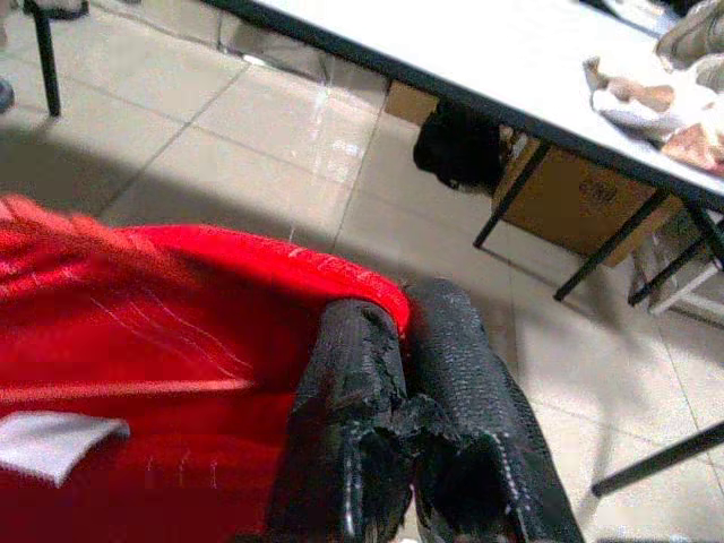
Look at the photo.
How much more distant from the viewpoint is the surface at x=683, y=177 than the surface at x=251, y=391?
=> From the viewpoint, the surface at x=683, y=177 is farther than the surface at x=251, y=391 by approximately 0.318 m.
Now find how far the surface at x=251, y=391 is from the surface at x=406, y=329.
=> The distance from the surface at x=406, y=329 to the surface at x=251, y=391 is 0.057 m.
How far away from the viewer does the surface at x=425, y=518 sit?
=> From the lens, the surface at x=425, y=518 is about 0.063 m away.
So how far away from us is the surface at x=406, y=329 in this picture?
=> In camera coordinates, the surface at x=406, y=329 has a depth of 0.078 m.
